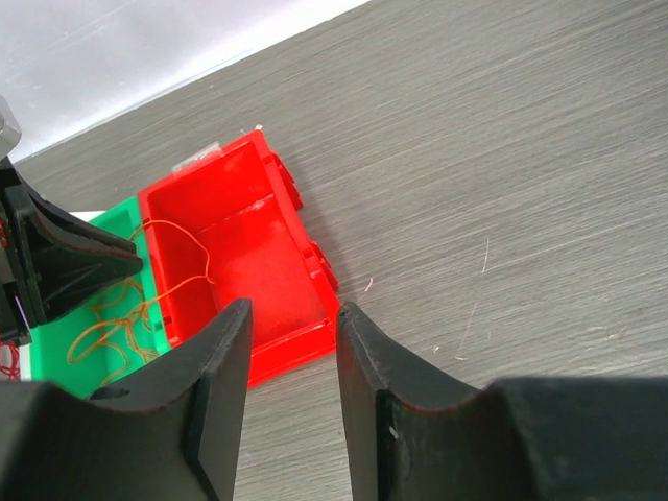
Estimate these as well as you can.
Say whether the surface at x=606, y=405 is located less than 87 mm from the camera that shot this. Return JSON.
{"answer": true}
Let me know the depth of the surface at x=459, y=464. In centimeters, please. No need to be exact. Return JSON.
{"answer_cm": 4}
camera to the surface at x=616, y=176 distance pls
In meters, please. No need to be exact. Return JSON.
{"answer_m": 0.35}
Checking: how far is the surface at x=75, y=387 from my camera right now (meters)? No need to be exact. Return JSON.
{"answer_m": 0.36}
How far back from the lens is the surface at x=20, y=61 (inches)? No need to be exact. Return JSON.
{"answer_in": 18}
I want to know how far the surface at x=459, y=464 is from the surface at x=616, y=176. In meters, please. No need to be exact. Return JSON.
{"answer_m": 0.38}
